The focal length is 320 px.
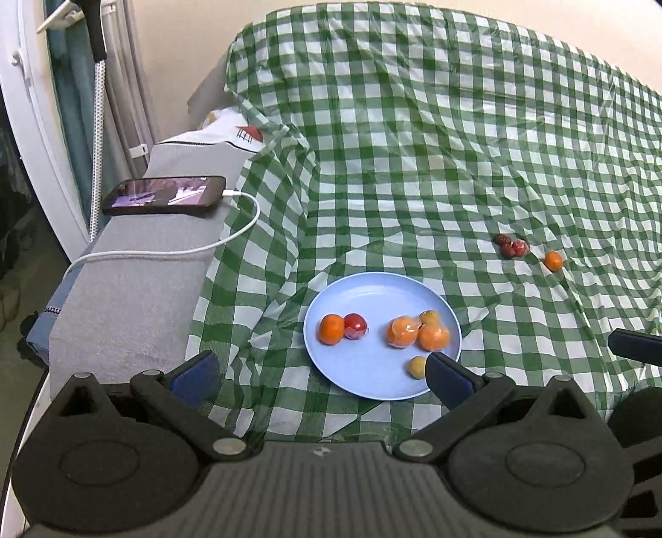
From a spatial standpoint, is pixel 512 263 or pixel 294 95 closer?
pixel 512 263

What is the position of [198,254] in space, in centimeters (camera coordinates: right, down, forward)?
(-14.0, -1.6, 31.4)

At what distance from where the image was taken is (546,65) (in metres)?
0.540

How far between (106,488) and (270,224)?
0.443 m

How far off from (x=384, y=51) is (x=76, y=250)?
1099 mm

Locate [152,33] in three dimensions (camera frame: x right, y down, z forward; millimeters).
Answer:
(-549, -742, 663)

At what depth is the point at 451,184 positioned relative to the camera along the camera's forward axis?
0.638 meters

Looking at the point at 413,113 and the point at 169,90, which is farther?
the point at 169,90

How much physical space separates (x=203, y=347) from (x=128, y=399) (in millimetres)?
179

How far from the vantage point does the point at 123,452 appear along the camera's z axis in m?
0.047

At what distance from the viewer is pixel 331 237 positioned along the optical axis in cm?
55.4

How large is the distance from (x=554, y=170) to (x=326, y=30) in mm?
636

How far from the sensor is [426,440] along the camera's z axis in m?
0.061

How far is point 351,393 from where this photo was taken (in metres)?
0.317

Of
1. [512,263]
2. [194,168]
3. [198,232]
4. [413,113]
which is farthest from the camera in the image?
[413,113]

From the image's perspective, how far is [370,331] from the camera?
401mm

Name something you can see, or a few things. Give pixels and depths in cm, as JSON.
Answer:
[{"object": "phone", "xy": [164, 195], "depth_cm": 34.4}]

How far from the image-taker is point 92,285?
237 mm
